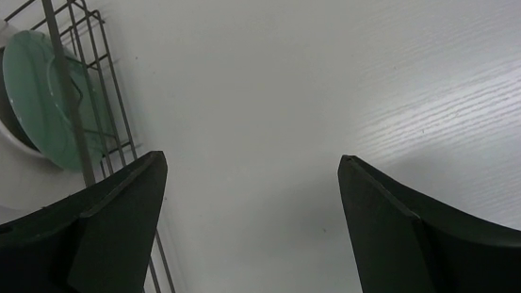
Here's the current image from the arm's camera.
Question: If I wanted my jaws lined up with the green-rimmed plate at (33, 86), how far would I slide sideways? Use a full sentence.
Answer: Seen from the wrist camera, the green-rimmed plate at (33, 86) is offset from the fingertips by 19.5 centimeters to the left.

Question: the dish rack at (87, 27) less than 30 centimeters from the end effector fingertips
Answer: Nope

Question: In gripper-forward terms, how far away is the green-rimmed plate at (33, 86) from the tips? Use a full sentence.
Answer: The forward offset of the green-rimmed plate at (33, 86) from the gripper's fingertips along the gripper's axis is 15.2 centimeters.

